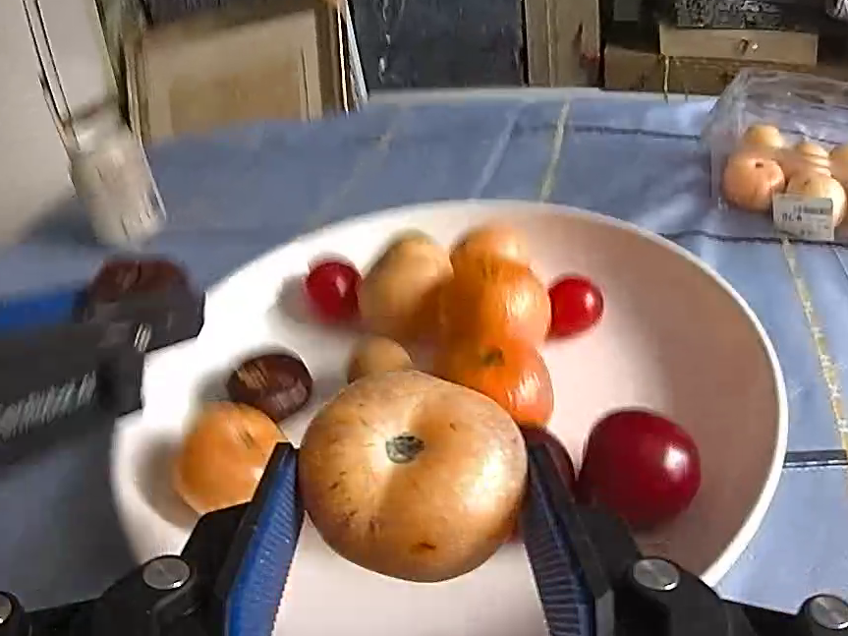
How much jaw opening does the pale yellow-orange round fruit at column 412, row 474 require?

approx. 4.4 cm

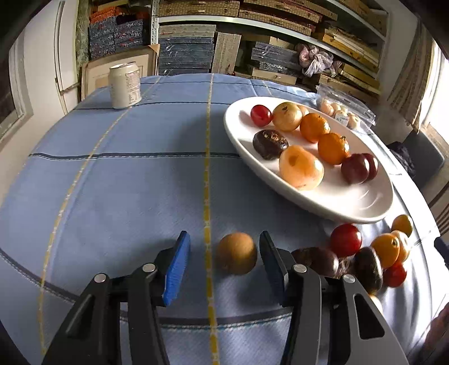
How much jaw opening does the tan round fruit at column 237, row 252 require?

approx. 2.8 cm

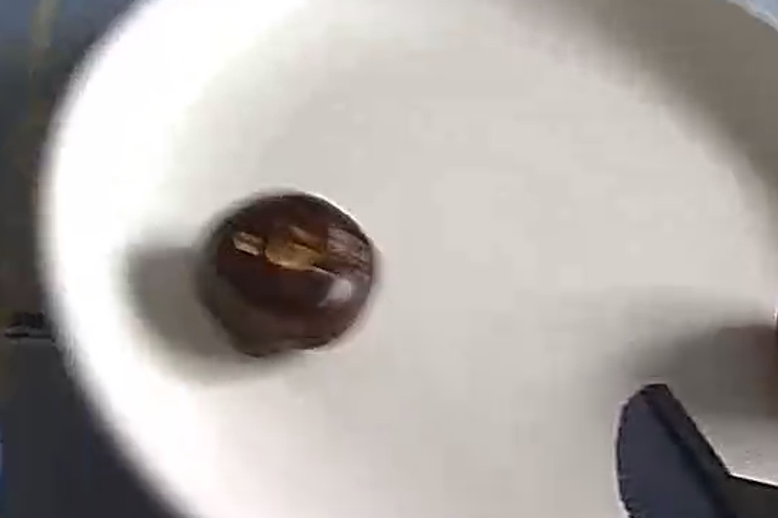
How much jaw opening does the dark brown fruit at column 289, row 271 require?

approx. 4.0 cm

